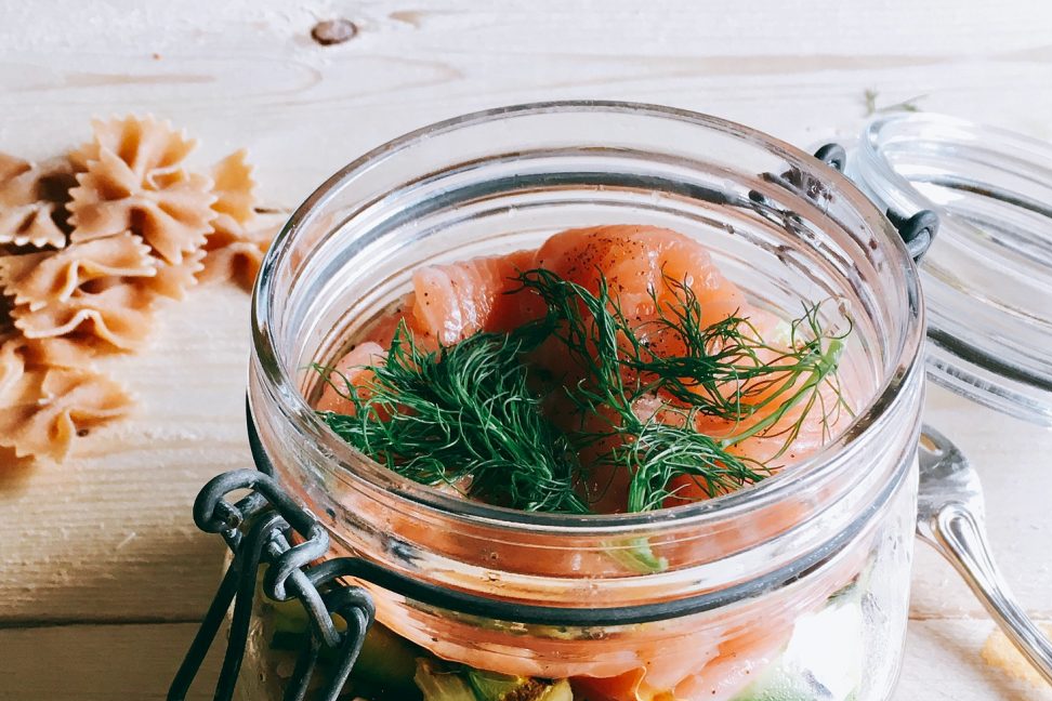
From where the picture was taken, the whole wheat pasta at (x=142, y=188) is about 18.4 in away.
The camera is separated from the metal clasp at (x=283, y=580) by 11.5 in.
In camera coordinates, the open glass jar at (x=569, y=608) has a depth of 12.0 in.
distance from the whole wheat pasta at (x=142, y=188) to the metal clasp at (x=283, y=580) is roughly 7.9 in
